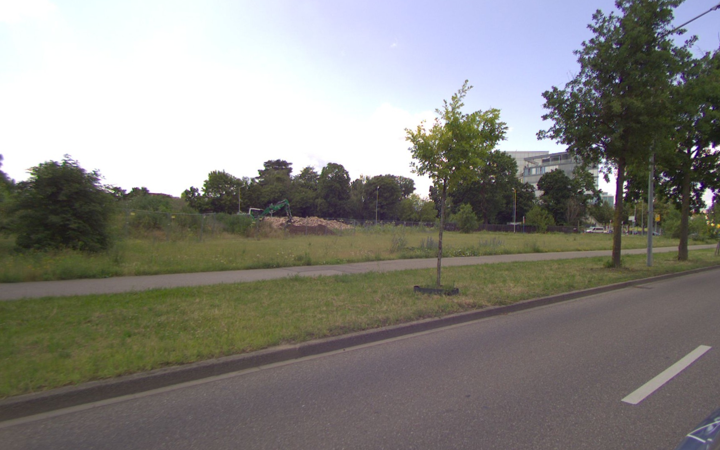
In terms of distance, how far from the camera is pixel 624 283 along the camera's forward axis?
11.7 m

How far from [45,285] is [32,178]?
7.06 meters

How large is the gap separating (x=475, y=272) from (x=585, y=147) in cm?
670

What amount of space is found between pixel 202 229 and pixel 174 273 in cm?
2311

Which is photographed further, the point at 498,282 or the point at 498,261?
the point at 498,261

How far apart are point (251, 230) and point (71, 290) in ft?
95.7

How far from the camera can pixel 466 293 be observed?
8.62 metres

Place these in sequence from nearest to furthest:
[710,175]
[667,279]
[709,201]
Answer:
[667,279] < [710,175] < [709,201]

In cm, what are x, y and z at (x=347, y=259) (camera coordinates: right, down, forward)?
(-47, 125, 1588)

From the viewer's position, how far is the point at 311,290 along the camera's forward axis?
893 cm

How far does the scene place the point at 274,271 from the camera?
12.5 metres

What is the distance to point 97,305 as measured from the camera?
7.03 metres

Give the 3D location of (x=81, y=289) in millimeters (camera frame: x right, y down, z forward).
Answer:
(-5813, 1304, 8811)

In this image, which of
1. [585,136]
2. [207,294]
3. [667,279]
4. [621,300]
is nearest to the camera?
[207,294]

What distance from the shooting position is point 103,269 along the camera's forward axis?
35.3 ft

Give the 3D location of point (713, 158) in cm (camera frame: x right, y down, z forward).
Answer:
(1706, -310, 2000)

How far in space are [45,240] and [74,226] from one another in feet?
3.26

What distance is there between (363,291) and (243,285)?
111 inches

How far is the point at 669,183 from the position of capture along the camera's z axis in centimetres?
2316

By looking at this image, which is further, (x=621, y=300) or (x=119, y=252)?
(x=119, y=252)

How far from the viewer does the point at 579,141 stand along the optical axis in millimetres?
15717

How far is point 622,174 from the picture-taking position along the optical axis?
1778cm
